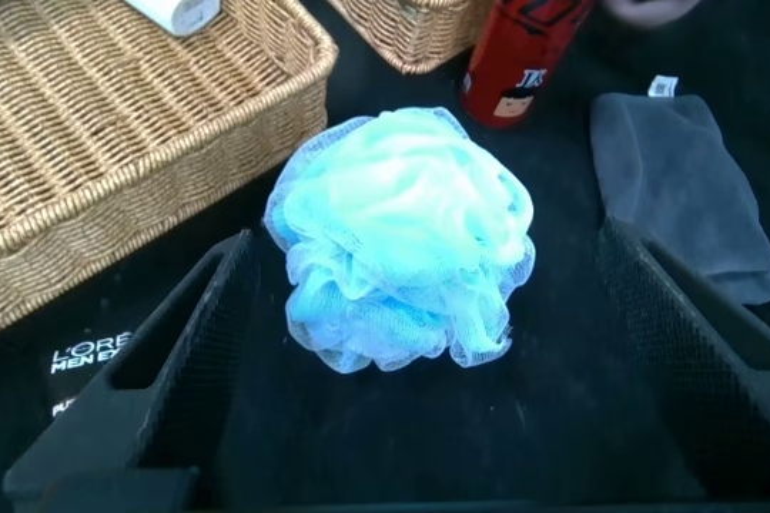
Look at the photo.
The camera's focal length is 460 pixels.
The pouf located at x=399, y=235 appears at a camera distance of 20.3 cm.
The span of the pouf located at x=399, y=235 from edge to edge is 12.7 cm.
